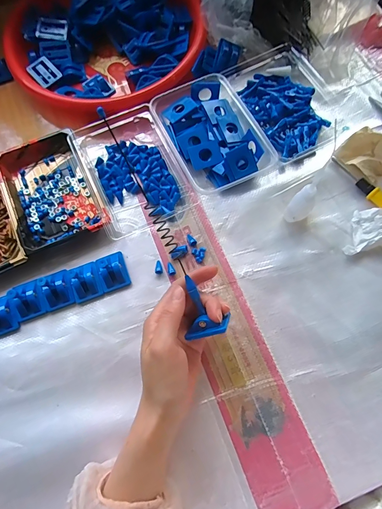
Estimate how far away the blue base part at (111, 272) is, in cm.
38.3
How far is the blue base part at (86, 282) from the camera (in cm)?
37.6
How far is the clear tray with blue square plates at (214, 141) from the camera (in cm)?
42.7
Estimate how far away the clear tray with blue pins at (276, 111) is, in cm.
44.6
